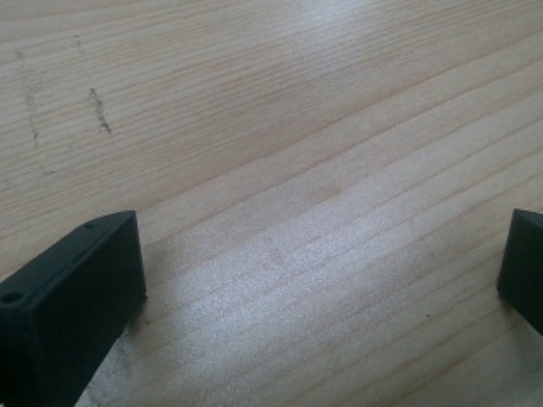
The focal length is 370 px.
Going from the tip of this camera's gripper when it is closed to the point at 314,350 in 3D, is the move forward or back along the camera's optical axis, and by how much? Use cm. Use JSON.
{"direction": "back", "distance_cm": 2.1}

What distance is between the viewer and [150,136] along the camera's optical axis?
0.119m

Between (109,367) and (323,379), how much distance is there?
2.07 inches

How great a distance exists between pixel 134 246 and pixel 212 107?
59 millimetres

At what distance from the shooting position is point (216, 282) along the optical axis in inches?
3.92

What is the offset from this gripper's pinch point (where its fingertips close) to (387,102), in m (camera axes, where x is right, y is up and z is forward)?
(0.026, 0.042, 0.010)

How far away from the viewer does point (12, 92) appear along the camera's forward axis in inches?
5.01

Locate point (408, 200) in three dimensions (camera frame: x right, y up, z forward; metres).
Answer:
(0.041, 0.001, 0.108)

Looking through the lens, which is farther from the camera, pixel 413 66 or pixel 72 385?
pixel 413 66

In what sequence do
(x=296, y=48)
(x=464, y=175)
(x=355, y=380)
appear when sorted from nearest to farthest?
(x=355, y=380) < (x=464, y=175) < (x=296, y=48)

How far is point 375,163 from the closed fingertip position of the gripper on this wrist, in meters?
0.028

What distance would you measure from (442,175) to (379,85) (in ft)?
0.126

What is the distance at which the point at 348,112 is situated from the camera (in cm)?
12.1

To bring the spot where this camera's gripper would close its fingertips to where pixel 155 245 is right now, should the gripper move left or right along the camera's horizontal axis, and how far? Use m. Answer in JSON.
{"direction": "left", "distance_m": 0.045}

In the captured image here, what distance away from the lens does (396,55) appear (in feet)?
0.431

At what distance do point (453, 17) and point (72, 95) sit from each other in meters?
0.143

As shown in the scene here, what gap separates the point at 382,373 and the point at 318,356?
0.016 metres

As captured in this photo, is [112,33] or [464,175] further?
[112,33]

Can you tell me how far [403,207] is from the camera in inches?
4.22

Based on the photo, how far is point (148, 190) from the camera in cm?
11.1

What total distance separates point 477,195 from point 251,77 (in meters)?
0.083

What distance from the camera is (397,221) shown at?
0.346 feet

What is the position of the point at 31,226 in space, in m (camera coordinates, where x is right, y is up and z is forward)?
(-0.069, -0.007, 0.107)

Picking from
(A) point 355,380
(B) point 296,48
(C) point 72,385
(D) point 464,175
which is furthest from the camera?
(B) point 296,48

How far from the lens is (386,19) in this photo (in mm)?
139

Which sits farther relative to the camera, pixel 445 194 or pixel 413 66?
pixel 413 66

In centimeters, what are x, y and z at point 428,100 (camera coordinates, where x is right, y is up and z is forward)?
(5.3, 3.5, 12.3)
